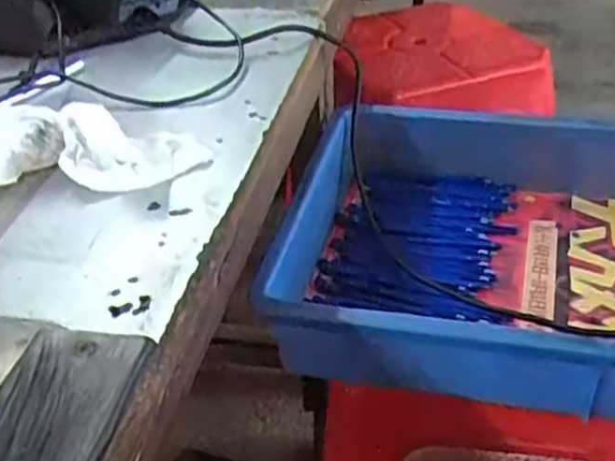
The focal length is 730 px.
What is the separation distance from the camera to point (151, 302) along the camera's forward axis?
1.079ft

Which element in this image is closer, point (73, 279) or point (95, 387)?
point (95, 387)

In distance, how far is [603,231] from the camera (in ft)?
2.054

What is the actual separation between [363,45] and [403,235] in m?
0.525

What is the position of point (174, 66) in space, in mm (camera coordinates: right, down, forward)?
(-107, -132, 588)

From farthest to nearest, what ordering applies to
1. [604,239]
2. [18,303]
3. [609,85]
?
[609,85] > [604,239] > [18,303]

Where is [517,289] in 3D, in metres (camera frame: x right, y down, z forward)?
(0.166, 0.047, 0.574)

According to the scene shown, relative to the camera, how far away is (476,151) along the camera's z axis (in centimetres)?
67.3

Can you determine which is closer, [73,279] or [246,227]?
[73,279]

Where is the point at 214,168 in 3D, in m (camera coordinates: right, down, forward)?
(-0.055, -0.037, 0.433)

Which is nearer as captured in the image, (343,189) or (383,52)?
(343,189)

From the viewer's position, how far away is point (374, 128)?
706mm

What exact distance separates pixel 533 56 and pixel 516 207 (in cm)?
43.8

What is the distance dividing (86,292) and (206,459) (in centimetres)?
72.1

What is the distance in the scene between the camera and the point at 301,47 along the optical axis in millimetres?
590

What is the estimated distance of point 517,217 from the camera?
64.3cm

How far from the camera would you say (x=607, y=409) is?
450mm

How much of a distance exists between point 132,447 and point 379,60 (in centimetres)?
87.4

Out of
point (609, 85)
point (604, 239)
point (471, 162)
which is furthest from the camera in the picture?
point (609, 85)

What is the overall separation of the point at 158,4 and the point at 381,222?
0.270 metres

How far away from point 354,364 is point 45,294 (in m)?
0.220

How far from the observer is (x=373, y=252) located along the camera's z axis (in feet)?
1.983

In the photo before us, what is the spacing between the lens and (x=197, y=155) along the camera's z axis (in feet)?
1.454
